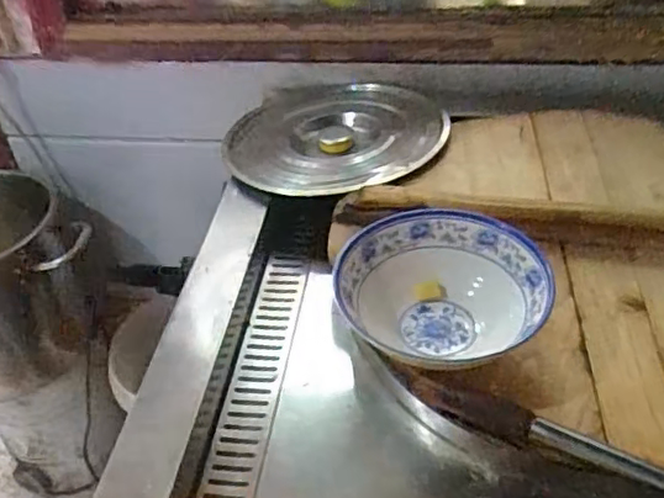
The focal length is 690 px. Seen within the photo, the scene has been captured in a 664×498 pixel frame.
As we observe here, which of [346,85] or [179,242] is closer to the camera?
[346,85]

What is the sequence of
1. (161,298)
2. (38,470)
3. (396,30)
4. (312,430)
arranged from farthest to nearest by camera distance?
(38,470)
(161,298)
(396,30)
(312,430)

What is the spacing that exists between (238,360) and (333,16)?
590 mm

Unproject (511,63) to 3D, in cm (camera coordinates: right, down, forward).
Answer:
(27.9, -28.9, 107.3)

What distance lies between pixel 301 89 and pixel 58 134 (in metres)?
0.486

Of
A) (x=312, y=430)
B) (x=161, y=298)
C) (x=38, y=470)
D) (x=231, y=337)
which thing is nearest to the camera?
(x=312, y=430)

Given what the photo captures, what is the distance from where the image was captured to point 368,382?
0.722m

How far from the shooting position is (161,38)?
1.128 meters

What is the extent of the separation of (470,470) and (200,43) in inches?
31.59

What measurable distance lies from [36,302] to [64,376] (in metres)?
0.185

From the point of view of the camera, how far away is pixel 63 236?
3.886ft

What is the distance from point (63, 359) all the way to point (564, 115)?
0.977 meters

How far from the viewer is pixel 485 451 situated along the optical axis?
637 millimetres

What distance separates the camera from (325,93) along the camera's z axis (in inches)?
43.08

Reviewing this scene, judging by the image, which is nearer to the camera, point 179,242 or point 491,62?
point 491,62

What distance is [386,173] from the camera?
86.9 cm

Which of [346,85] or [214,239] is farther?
[346,85]

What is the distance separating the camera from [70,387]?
4.354 feet

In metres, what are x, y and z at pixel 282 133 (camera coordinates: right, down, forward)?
(-0.074, -0.171, 1.020)

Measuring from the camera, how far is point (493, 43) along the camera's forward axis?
1.062 m

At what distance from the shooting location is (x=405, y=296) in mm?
681

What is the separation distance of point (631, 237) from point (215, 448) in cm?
48.6

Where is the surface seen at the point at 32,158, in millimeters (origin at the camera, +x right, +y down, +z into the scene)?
(-568, -172, 1310)
